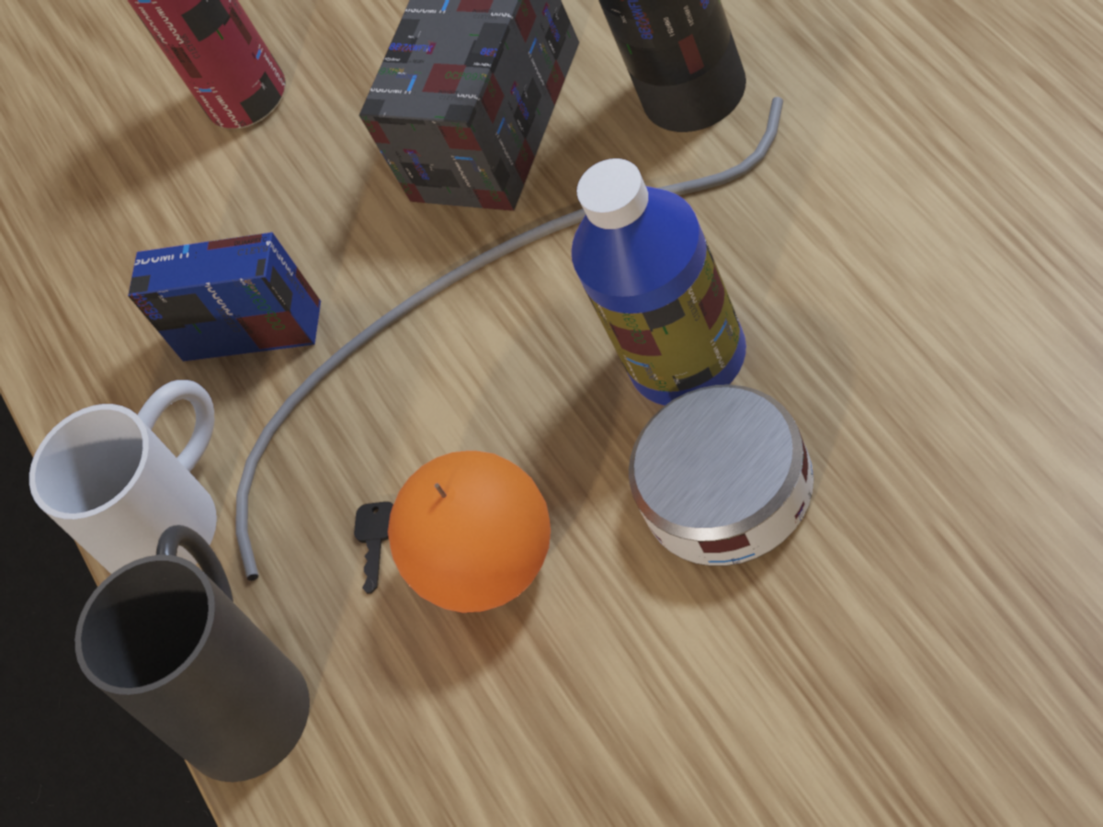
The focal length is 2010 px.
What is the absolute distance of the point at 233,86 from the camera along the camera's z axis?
118.2 cm

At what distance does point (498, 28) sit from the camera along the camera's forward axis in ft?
3.548

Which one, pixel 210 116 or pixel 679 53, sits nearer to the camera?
pixel 679 53

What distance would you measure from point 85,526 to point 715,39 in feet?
1.352

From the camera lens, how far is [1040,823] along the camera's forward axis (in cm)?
85.3

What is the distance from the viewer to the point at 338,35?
4.045 feet

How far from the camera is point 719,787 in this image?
90.5cm

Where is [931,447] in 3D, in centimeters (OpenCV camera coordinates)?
(18.2, 1.6, 96.2)

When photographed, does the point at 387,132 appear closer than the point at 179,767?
Yes

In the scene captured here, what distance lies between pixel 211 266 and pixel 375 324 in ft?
0.307

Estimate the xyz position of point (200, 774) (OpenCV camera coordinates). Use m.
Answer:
(-0.173, 0.178, 0.991)

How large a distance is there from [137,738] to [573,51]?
93.9cm

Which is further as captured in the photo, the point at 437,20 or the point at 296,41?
the point at 296,41

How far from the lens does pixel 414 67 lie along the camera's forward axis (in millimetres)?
1085

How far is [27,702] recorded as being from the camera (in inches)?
75.01

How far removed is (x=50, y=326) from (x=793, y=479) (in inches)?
18.88

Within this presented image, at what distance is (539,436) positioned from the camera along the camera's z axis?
103.4 cm
